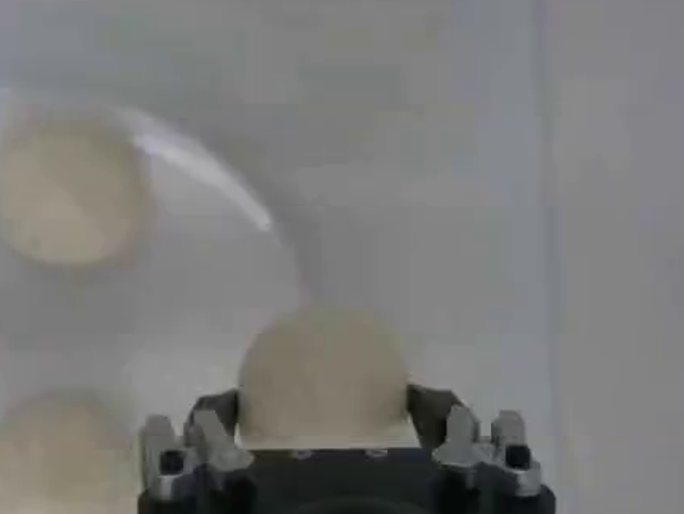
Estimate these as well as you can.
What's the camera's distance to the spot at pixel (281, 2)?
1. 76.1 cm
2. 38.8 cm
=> 2. 38.8 cm
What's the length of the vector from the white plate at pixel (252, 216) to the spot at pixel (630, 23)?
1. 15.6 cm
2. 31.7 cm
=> 2. 31.7 cm
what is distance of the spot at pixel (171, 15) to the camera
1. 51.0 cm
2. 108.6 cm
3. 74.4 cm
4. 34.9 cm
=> 4. 34.9 cm
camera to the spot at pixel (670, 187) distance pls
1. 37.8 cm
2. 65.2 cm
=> 1. 37.8 cm
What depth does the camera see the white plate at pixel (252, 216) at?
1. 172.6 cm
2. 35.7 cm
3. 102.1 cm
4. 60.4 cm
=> 2. 35.7 cm
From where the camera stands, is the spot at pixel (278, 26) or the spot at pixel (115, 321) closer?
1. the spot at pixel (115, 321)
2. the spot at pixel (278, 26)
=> 1. the spot at pixel (115, 321)
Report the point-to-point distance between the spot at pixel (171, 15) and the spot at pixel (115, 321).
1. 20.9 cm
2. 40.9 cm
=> 1. 20.9 cm
